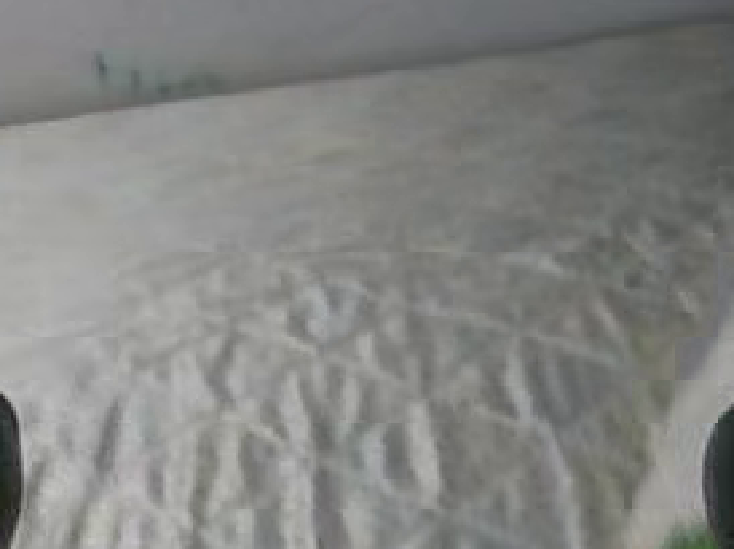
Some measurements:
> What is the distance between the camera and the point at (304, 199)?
106.4 cm
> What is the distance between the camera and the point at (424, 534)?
59.3 cm
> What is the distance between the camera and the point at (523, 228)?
94.1 cm
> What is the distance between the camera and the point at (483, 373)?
73.7 cm
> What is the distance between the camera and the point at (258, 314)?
85.3 cm
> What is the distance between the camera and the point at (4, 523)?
10.0 cm
